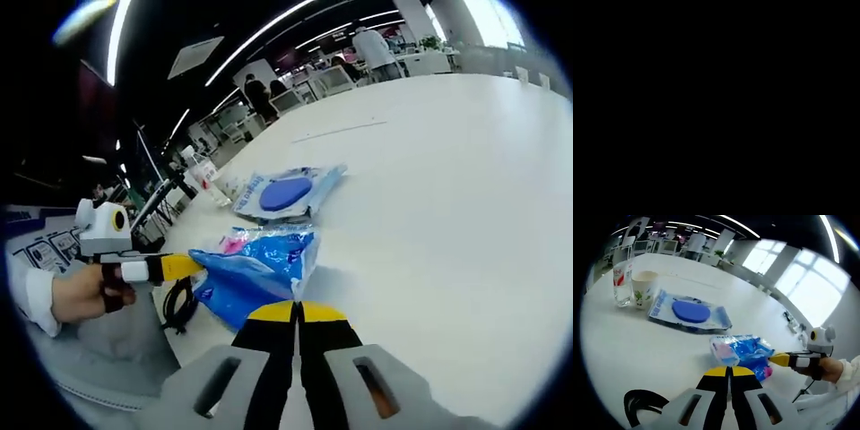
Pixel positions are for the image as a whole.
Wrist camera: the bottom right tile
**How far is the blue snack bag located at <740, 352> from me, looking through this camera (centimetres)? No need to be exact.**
about 17 centimetres

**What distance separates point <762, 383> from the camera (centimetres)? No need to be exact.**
about 19 centimetres

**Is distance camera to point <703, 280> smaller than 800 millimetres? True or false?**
true

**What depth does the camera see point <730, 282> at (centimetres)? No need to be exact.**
about 68 centimetres

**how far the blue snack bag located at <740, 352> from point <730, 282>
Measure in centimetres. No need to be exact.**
about 65 centimetres

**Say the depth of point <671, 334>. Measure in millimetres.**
about 175 millimetres

